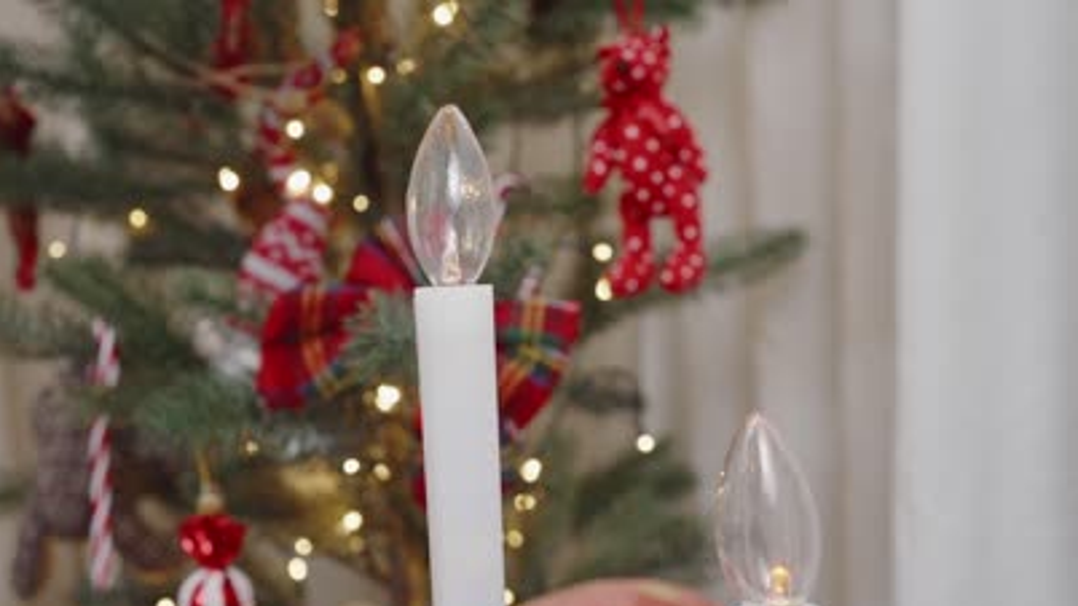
Operator: How do the tartan ribbon at (392, 269) and the white candle stick at (457, 398) compare, which is closer to the camera? Reply in plain English.
Robot: The white candle stick is nearer the lens.
Operator: From where this photo was taken, how far away is the surface at (406, 542)? No need to be exact. Reply in plain English.
Robot: Depth: 101 cm.
Operator: Camera-to-red and white striped ornament at (103, 467) range? No need to be exact. Reply in plain English.
Robot: The depth is 97 cm.
Operator: Can you tell how far the red felt ornament at (298, 213) is from the camera? No need to be exact. Reply in plain English.
Robot: Approximately 96 cm.
